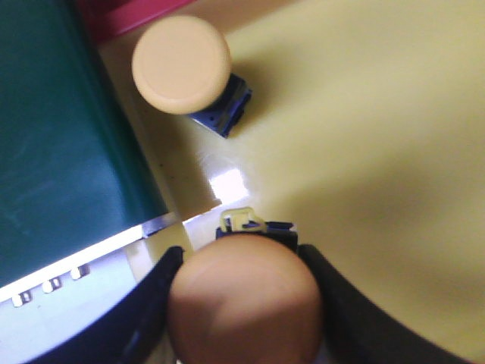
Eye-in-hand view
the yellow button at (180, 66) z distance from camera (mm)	144
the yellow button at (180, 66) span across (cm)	3.9
